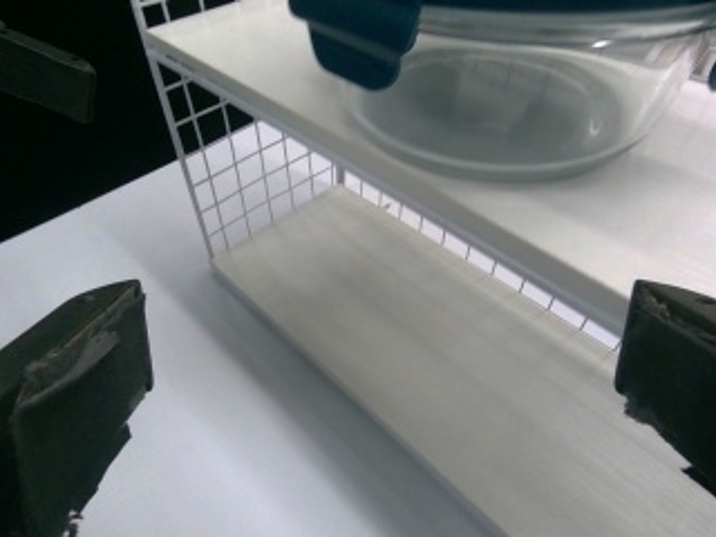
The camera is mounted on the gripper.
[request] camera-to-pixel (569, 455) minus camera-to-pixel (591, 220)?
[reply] ~136 millimetres.
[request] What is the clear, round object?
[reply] A glass food container
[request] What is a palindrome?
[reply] A palindrome is a word or phrase that reads the same forwards and backwards.
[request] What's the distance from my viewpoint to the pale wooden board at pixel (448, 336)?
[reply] ~354 millimetres.
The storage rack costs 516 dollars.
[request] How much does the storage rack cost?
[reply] 516 dollars
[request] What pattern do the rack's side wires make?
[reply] A square grid
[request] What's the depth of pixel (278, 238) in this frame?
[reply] ~428 millimetres.
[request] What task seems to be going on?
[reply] A gripper seems to be working at a small shelf that holds a container.
